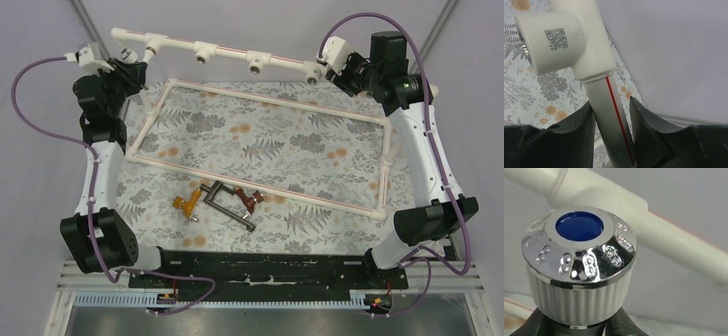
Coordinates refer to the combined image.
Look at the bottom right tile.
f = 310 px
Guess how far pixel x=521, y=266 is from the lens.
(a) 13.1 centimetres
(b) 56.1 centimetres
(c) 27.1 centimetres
b
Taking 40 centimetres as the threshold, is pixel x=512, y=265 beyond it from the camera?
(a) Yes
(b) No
a
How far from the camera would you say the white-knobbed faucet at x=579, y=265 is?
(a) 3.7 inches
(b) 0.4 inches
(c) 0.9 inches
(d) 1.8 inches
a
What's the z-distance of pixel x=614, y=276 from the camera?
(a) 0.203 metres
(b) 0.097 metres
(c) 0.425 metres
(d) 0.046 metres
b
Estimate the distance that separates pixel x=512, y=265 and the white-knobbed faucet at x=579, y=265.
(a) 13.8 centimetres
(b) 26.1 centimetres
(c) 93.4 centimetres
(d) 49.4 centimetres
d
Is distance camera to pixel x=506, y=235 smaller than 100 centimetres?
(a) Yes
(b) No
a
